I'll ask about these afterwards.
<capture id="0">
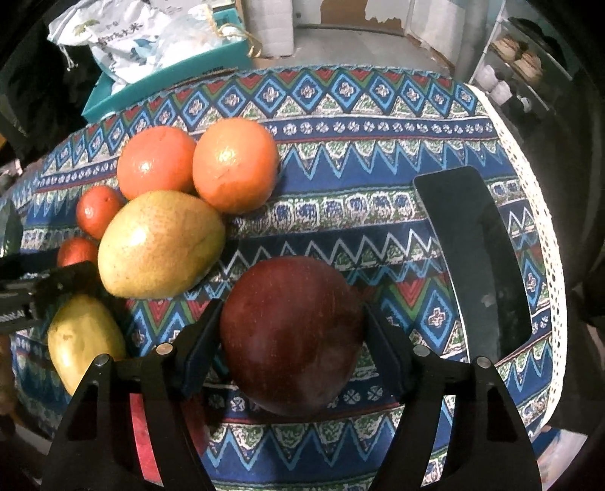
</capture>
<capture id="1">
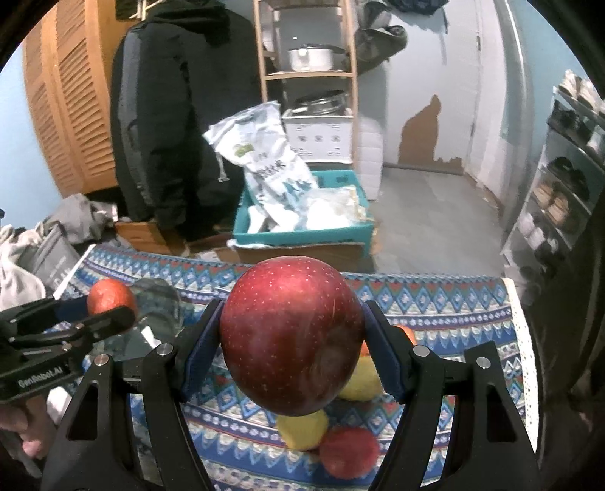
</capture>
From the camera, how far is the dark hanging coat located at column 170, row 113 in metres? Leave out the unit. 0.489
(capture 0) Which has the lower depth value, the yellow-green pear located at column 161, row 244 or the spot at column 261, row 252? yellow-green pear located at column 161, row 244
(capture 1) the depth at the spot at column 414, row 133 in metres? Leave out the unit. 1.306
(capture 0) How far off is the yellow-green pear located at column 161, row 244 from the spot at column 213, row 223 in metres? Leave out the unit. 0.034
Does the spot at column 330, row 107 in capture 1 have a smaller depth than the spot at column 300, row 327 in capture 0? No
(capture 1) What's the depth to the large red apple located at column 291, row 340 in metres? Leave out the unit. 0.076
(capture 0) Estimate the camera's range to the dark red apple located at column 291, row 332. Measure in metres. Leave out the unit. 0.078
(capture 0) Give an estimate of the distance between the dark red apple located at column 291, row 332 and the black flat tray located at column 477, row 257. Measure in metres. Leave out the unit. 0.148
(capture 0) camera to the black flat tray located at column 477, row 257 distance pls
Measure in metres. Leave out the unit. 0.132
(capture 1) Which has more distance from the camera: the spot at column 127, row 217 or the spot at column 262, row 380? spot at column 127, row 217
